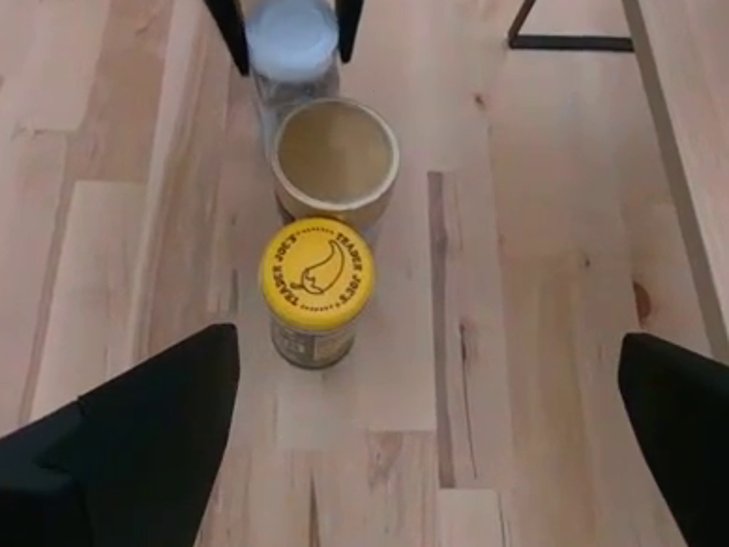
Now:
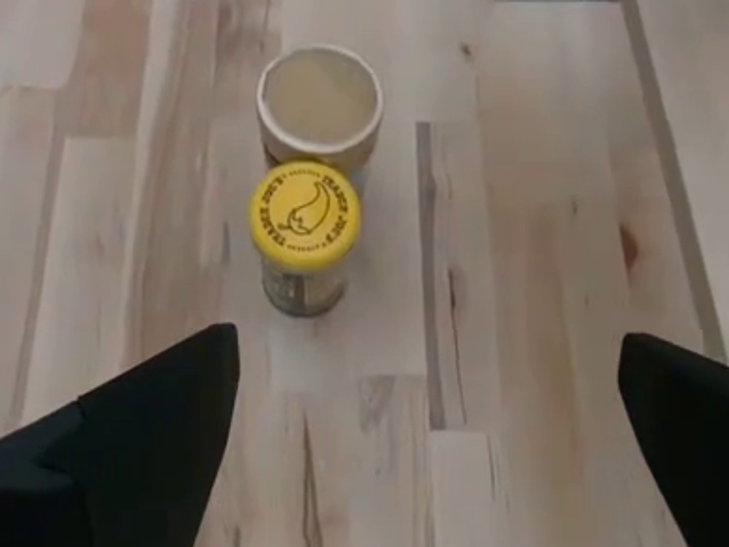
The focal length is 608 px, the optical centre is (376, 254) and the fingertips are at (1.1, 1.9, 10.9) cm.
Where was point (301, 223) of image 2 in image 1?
[314, 283]
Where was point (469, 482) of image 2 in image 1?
[479, 543]
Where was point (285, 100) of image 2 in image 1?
[299, 155]
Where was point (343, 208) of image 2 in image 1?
[358, 267]
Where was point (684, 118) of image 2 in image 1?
[701, 168]
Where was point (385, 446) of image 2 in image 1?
[393, 505]
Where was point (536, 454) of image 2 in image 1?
[548, 513]
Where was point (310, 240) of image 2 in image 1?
[323, 300]
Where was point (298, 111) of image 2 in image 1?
[313, 167]
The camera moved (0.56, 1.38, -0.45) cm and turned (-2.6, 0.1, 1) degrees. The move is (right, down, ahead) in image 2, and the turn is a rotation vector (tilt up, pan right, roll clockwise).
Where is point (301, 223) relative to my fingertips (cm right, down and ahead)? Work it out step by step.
In image 1: (314, 283)
Lens distortion: small
Corrected for the turn = (314, 283) rotated by (2.6, -0.1, -1) degrees = (313, 256)
Parallax in y = 256 - 223 = 33 px
Pixels from centre = 256 - 254 = 2 px
Depth = (focal length × move down - pixels from centre × move ahead) / parallax = (608 × 1.38 - 2 × (-0.45)) / 33 = (839.04 - (-0.9)) / 33 = 839.94 / 33 = 25.5 cm
Right of the camera = (x - centre x) × depth / focal length = (301 - 376) × 25.5 / 608 = -3.1 cm
Down from the camera = (y - centre y) × depth / focal length = (223 - 254) × 25.5 / 608 = -1.3 cm
Offset = (right, down, depth) - fingertips = (-3.1, -1.3, 25.5) - (1.1, 1.9, 10.9) = (-4.2, -3.2, 14.6) cm
Between the fingers? no
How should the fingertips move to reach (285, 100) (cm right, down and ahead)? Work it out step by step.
In image 1: (299, 155)
Lens distortion: small
Corrected for the turn = (299, 155) rotated by (2.6, -0.1, -1) degrees = (295, 128)
Parallax in y = 128 - 100 = 28 px
Pixels from centre = 128 - 254 = -126 px
Depth = (focal length × move down - pixels from centre × move ahead) / parallax = (608 × 1.38 - (-126) × (-0.45)) / 28 = (839.04 - 56.7) / 28 = 782.34 / 28 = 27.9 cm
Right of the camera = (x - centre x) × depth / focal length = (285 - 376) × 27.9 / 608 = -4.2 cm
Down from the camera = (y - centre y) × depth / focal length = (100 - 254) × 27.9 / 608 = -7.1 cm
Offset = (right, down, depth) - fingertips = (-4.2, -7.1, 27.9) - (1.1, 1.9, 10.9) = (-5.3, -9.0, 17.0) cm
Between the fingers? no
